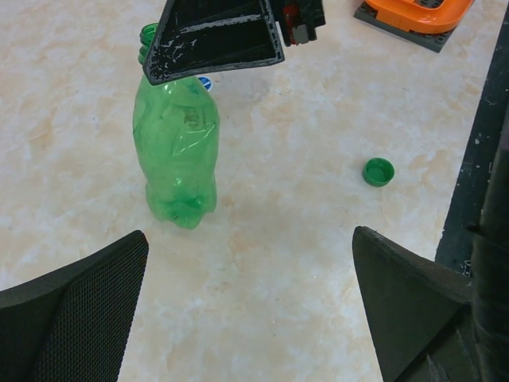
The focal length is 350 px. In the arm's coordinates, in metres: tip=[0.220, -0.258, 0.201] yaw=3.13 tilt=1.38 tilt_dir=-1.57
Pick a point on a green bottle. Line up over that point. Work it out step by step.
Green bottle: pixel (176, 117)
Going straight down, the gripper lands at: (263, 312)
Gap right in the image: about -0.052 m
Gap up in the image: about 0.099 m
Image right, in the arm's axes = (cos(yaw), sin(yaw)) = (cos(3.13), sin(3.13)) = (-1.000, 0.012)
Image up, in the arm's axes = (-sin(yaw), cos(yaw)) = (-0.012, -1.000)
Move = gap right * image right + gap up * image up = -0.052 * (-1.000, 0.012) + 0.099 * (-0.012, -1.000) = (0.051, -0.100) m
New position = tip + move = (0.220, -0.258) + (0.051, -0.100) = (0.271, -0.358) m
Distance to move = sqrt(0.051^2 + (-0.100)^2) = 0.112 m
Already lined up (within 0.02 m)? 0.112 >= 0.02, so no
